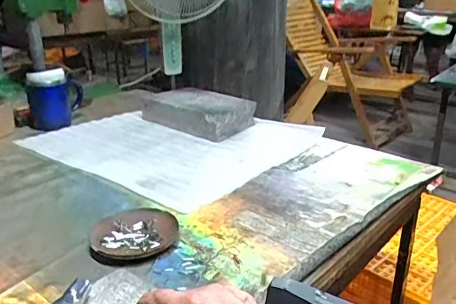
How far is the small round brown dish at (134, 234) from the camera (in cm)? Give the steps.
Endpoints: (89, 242), (179, 227)
True size ≈ 12.5 cm
Apparent size = sqrt((179 - 89)^2 + (242 - 227)^2) = 91 px
Focal length ≈ 460 px
Distance from the camera = focal length * true size / apparent size = 460 * 12.5 / 91 = 63.2 cm
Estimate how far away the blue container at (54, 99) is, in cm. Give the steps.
Endpoints: (53, 68), (53, 130)
True size ≈ 14.2 cm
Apparent size = 130 - 68 = 62 px
Distance from the camera = focal length * true size / apparent size = 460 * 14.2 / 62 = 105.4 cm
